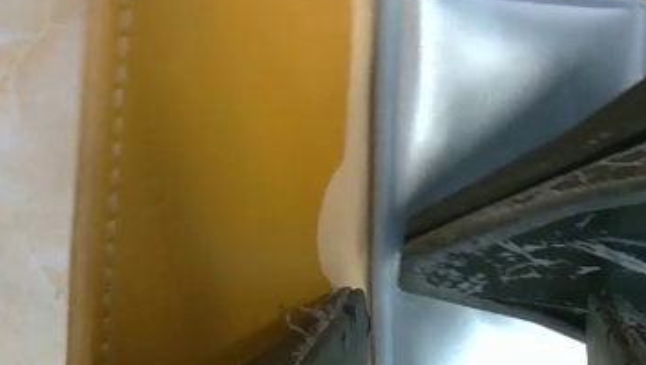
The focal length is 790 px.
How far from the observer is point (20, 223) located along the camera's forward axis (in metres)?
0.147

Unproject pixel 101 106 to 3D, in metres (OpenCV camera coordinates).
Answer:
(-0.024, -0.008, 0.096)

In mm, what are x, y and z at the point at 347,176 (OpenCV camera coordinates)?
(5, -1, 156)

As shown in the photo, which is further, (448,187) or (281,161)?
(448,187)

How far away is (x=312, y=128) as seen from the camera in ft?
0.457

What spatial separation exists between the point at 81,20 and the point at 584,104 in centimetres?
10.3

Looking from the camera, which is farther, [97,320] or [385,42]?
[385,42]

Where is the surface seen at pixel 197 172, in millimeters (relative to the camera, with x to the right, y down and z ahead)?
(-16, -1, 109)

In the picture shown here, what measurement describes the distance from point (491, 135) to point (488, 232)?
3.4cm

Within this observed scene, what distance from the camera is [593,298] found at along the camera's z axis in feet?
0.440

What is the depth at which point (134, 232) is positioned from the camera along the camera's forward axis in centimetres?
9.9

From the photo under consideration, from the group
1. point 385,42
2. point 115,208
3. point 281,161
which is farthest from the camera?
point 385,42

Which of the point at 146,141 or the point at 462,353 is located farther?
the point at 462,353

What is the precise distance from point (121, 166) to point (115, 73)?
0.011 metres

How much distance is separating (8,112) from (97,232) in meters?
0.059

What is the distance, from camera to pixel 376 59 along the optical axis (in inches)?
6.36

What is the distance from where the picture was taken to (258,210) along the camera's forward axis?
0.405 feet

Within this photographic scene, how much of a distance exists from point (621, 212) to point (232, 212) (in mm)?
64

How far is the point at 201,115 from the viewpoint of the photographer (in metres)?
0.109

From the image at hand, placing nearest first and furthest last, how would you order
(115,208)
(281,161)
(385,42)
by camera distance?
(115,208), (281,161), (385,42)

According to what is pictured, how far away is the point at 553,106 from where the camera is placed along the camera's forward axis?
0.551 ft

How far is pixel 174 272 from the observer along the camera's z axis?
10.6 cm
